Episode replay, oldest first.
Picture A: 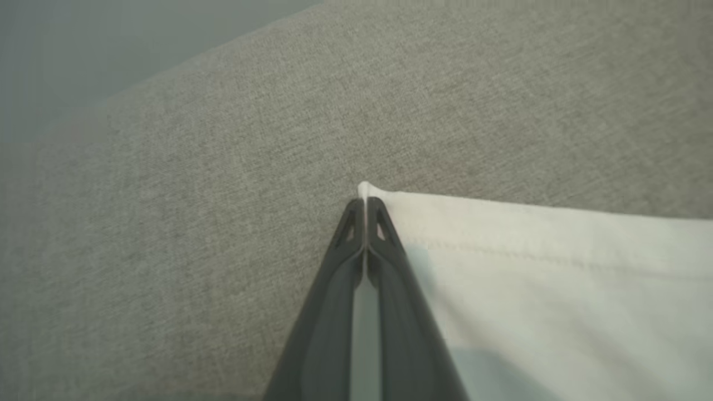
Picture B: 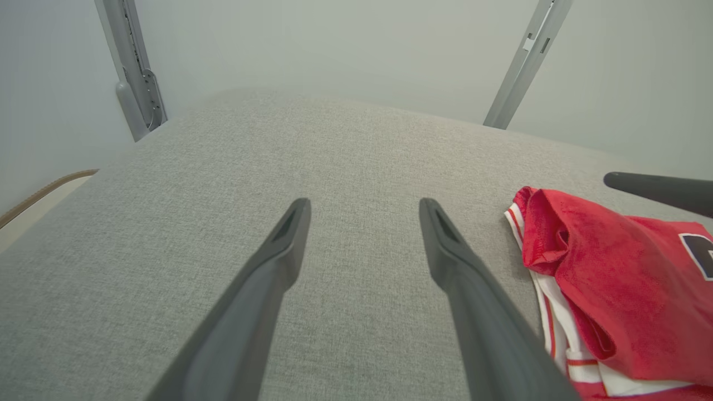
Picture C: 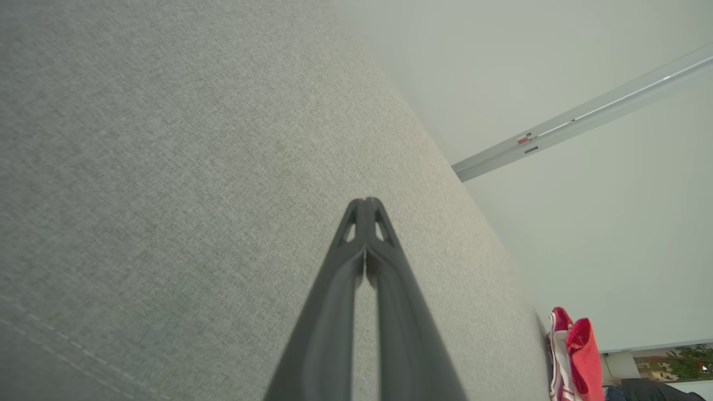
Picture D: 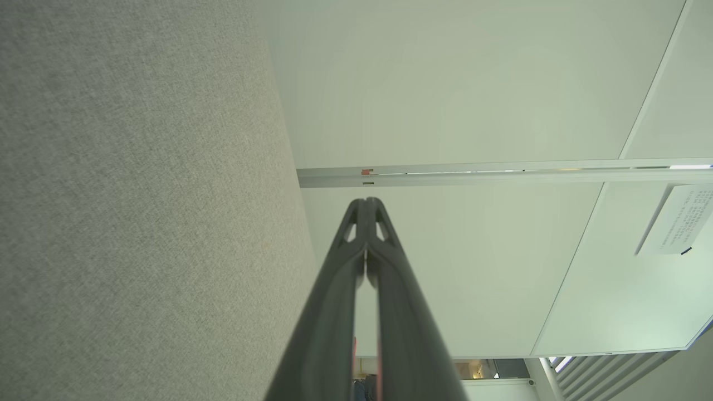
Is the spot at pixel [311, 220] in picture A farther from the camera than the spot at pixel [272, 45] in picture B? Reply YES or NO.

NO.

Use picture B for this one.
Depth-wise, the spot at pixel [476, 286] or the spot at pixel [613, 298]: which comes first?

The spot at pixel [476, 286].

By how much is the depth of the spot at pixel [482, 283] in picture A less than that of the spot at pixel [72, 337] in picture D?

1.6 inches.

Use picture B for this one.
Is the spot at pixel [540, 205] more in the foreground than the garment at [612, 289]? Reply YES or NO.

NO.

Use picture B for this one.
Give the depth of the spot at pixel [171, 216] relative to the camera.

8.6 inches.

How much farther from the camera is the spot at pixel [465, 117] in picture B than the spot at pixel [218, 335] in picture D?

20.3 inches.

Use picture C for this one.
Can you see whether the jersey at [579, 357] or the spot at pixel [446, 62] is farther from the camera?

The spot at pixel [446, 62].

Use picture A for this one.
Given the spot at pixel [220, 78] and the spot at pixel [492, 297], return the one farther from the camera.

The spot at pixel [220, 78].

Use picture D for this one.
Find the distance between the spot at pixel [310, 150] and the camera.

31.3 inches.

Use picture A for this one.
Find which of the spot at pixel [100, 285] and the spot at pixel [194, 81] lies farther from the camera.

The spot at pixel [194, 81].

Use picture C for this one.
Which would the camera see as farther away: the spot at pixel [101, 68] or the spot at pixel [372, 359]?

The spot at pixel [372, 359].

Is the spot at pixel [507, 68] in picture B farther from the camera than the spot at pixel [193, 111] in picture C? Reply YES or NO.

YES.

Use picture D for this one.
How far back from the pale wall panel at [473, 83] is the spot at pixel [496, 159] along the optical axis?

3.9 inches.

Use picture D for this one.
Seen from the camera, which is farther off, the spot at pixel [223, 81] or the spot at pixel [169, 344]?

The spot at pixel [223, 81].

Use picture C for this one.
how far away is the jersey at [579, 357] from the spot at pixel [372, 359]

19.2 inches.

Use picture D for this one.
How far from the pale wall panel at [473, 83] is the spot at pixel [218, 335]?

27.7 inches.

